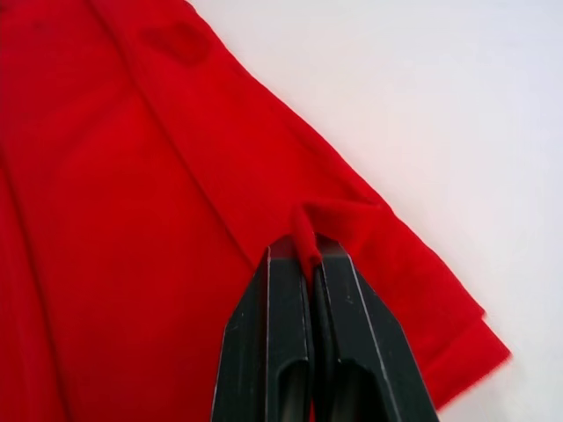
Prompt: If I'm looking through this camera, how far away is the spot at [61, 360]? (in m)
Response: Maybe 0.109 m.

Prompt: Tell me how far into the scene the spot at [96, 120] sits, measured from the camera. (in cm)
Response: I'd estimate 16.6 cm.

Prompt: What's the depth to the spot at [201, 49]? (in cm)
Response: Roughly 18.9 cm.

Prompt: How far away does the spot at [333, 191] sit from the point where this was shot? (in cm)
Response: About 12.8 cm.

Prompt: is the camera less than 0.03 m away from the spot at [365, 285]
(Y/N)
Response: N.

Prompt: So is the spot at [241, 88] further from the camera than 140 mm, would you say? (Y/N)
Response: Y.

